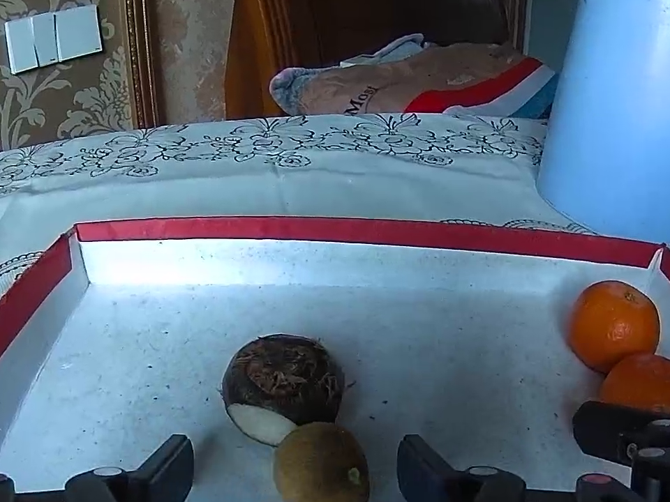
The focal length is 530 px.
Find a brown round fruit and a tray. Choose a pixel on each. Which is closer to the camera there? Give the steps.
Brown round fruit: pixel (319, 461), depth: about 14.2 cm
Tray: pixel (105, 351), depth: about 21.7 cm
Depths: 14.2 < 21.7
Closer: brown round fruit
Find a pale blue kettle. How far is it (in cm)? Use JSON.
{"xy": [652, 103], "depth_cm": 26.4}
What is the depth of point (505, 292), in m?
0.25
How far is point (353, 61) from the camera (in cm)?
120.0
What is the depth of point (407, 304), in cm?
24.1
